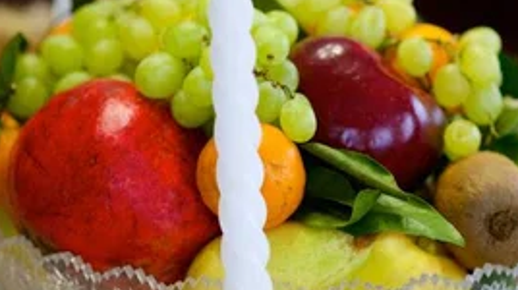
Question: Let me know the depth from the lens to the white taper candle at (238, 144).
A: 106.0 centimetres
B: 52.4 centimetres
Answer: A

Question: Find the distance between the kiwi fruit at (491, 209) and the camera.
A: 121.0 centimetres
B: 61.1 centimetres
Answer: A

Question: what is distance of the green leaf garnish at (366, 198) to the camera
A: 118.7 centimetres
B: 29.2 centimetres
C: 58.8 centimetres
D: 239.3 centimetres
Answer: A

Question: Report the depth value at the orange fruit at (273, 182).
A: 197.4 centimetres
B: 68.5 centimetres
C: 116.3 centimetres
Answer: C

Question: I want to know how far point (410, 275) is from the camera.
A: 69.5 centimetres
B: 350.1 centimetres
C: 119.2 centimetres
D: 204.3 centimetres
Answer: C

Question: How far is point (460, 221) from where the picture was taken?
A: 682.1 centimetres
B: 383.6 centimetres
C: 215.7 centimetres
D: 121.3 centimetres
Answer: D

